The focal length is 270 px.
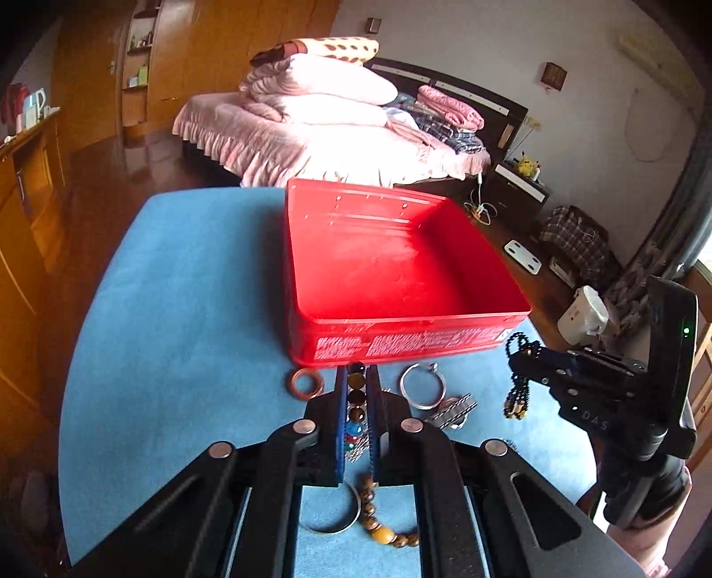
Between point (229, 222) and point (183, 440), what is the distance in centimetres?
27.7

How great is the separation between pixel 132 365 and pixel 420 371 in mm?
271

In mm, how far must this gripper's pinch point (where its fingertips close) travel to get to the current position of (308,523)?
125

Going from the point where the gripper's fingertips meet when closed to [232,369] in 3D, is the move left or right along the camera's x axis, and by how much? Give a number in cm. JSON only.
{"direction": "left", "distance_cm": 10.4}

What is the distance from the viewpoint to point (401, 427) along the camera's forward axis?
0.239ft

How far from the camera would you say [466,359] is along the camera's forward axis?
277 millimetres

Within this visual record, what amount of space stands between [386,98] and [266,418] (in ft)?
4.831

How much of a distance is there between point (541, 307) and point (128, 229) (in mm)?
1773

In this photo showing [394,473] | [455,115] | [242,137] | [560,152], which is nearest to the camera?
[394,473]

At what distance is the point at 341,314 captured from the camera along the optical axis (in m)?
0.276

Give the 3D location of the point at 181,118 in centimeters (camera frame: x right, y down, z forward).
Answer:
(-133.1, -140.9, 140.8)

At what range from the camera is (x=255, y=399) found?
19.7cm

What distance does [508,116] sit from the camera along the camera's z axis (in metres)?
1.681

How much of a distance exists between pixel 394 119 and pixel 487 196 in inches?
42.08

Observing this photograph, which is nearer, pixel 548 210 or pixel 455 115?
pixel 455 115

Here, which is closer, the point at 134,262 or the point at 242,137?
the point at 134,262

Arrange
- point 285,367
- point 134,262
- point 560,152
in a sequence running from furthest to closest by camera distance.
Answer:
1. point 560,152
2. point 134,262
3. point 285,367

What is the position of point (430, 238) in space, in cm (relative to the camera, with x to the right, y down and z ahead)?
(12.0, -10.4, 42.3)

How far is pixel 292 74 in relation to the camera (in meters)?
0.731

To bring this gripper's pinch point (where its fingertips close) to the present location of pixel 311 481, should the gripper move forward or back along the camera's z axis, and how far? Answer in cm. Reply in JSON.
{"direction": "back", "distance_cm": 7.1}

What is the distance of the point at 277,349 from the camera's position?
0.762 feet

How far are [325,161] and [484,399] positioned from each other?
0.908 m

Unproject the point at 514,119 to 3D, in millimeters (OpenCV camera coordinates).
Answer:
(1371, -1579, 1663)

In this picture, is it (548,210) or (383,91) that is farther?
(548,210)

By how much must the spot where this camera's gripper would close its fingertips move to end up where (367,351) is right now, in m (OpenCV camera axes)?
(0.010, 0.006, 0.092)

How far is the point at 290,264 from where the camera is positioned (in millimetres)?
222

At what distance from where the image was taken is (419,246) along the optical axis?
40.1 centimetres
